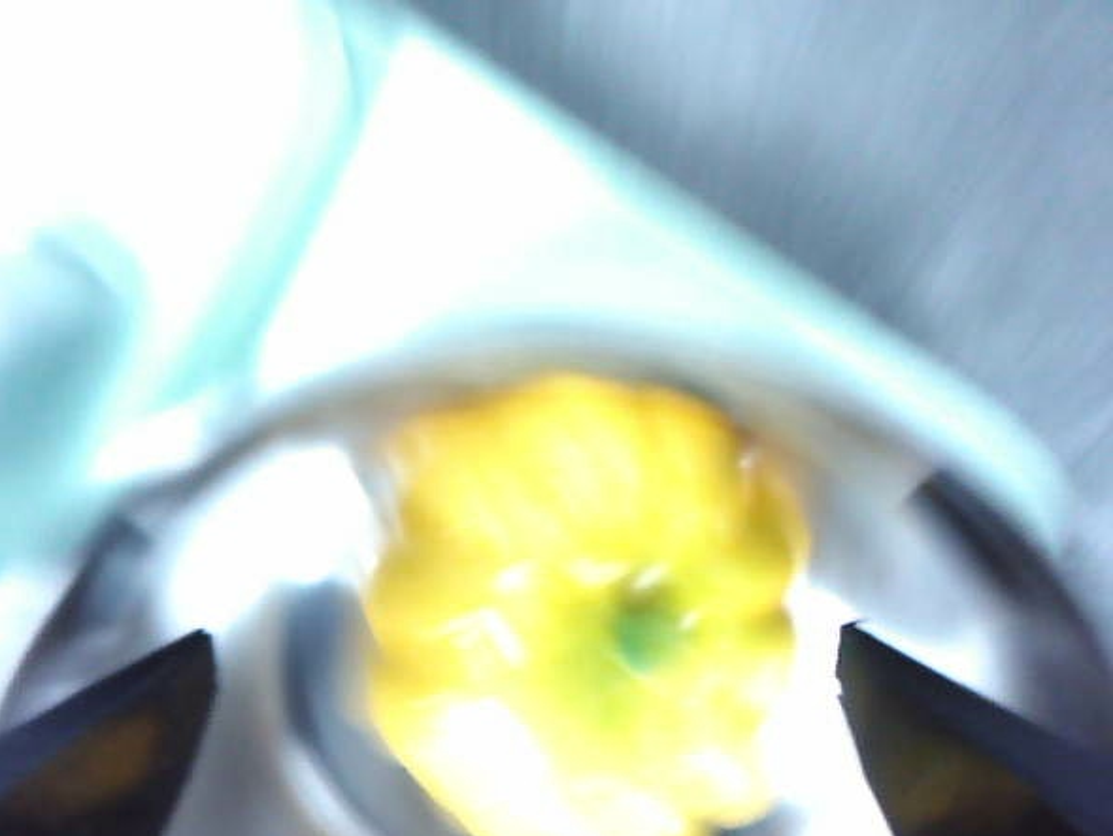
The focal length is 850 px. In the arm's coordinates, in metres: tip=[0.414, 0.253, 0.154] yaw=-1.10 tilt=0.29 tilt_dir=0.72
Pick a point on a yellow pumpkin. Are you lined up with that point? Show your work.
Yellow pumpkin: at (585, 612)
Where the gripper would land: (537, 620)
Offset right in the picture ≈ 0.009 m
Offset up in the picture ≈ 0.001 m
Picture right, in the arm's axes = (cos(yaw), sin(yaw)) = (cos(-1.10), sin(-1.10)) = (0.454, -0.891)
Picture up, in the arm's axes = (-sin(yaw), cos(yaw)) = (0.891, 0.454)
Move = offset right · picture right + offset up · picture up = 0.009 · (0.454, -0.891) + 0.001 · (0.891, 0.454) = (0.005, -0.008) m
New position = tip + move = (0.414, 0.253) + (0.005, -0.008) = (0.419, 0.245) m
Length of the move = √(0.005² + (-0.008)²) = 0.009 m
Lined up (within 0.02 m)? 0.009 < 0.02, so yes
